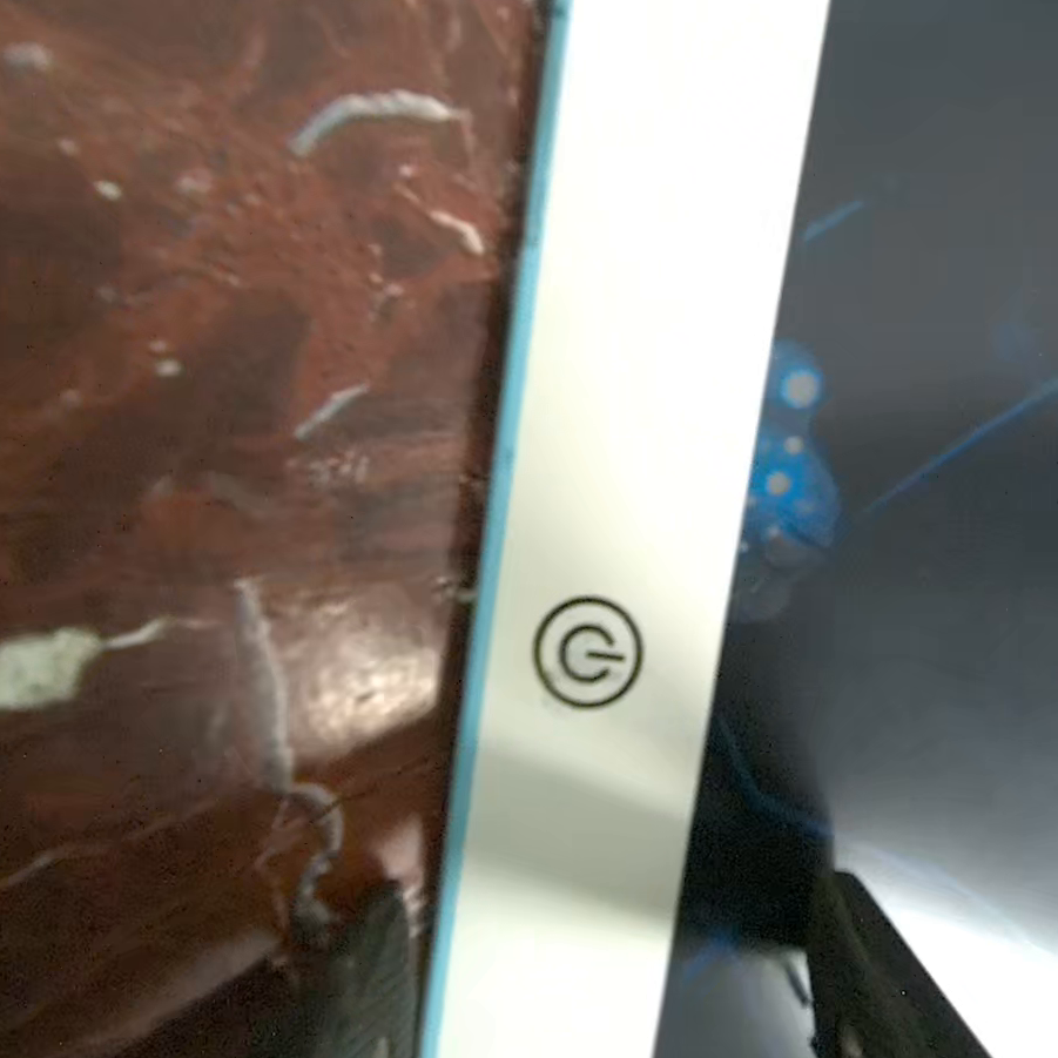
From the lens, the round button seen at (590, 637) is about 10 centimetres away.
